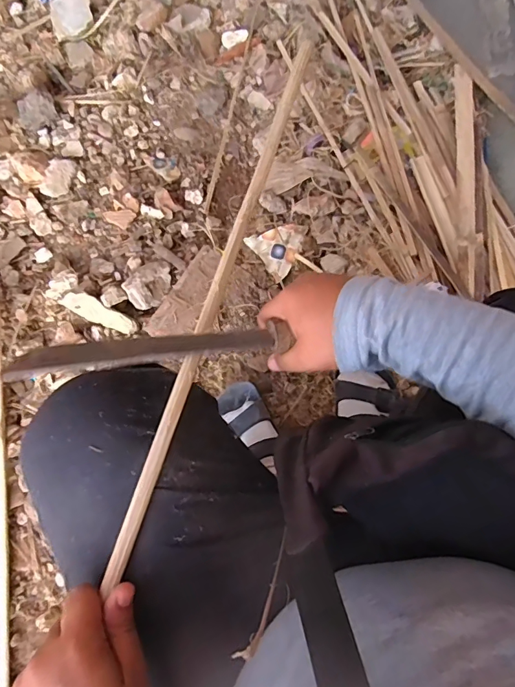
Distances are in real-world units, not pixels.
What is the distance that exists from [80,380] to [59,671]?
209mm

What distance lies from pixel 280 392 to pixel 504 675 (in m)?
0.555

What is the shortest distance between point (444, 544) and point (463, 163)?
68.7 cm

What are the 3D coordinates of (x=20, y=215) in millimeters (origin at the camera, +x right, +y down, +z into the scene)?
(-464, -252, 856)

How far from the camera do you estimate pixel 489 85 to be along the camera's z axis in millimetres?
762

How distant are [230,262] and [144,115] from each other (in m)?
0.706

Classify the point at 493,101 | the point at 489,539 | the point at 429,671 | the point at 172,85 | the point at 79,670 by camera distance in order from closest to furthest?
the point at 429,671 → the point at 79,670 → the point at 489,539 → the point at 493,101 → the point at 172,85

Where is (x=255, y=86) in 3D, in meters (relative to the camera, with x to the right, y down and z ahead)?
(-0.003, -0.549, 0.933)

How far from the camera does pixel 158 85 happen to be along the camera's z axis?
3.148 feet

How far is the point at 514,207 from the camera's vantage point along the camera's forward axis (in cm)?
81.7

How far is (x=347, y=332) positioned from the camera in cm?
35.1

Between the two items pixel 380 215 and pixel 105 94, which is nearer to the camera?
pixel 380 215

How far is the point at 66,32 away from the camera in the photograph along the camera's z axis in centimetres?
95.5

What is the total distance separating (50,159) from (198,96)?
338mm

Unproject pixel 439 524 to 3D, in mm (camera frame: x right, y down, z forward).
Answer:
(145, 144, 348)

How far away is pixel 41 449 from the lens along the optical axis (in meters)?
0.360

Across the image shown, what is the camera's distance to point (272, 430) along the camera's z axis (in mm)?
711

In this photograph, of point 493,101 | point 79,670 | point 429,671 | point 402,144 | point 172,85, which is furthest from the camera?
point 172,85

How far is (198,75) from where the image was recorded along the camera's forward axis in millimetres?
954

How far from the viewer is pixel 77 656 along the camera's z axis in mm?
293

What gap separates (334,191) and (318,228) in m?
0.077

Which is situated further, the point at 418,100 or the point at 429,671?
the point at 418,100

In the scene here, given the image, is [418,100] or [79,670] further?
[418,100]
